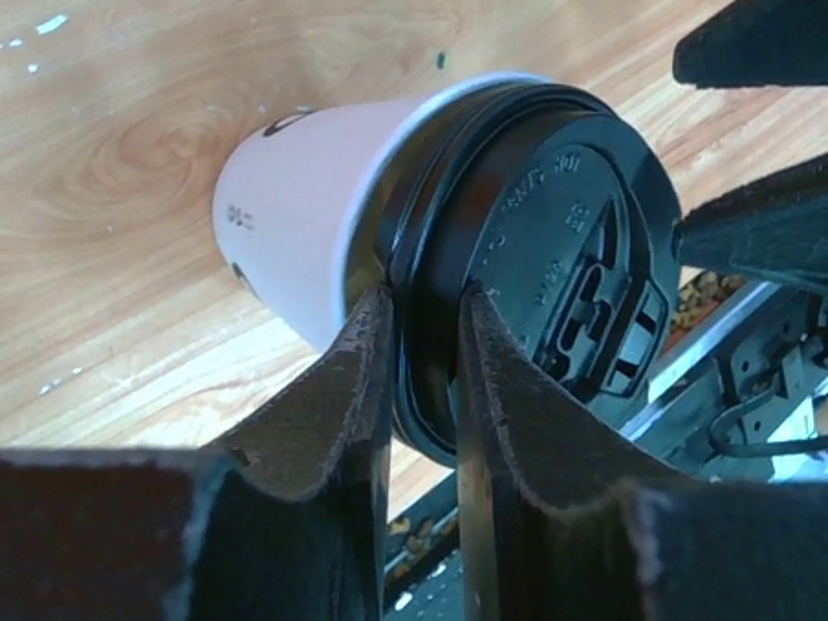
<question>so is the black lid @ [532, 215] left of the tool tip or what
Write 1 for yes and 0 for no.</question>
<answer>0</answer>
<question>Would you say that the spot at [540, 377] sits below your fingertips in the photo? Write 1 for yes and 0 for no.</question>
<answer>1</answer>
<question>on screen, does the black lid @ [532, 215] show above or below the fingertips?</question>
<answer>above</answer>
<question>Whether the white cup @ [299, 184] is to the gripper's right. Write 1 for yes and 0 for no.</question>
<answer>0</answer>
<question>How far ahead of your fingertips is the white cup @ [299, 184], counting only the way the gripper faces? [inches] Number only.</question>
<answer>1.8</answer>
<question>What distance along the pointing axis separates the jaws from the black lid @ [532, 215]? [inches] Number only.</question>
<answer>0.6</answer>
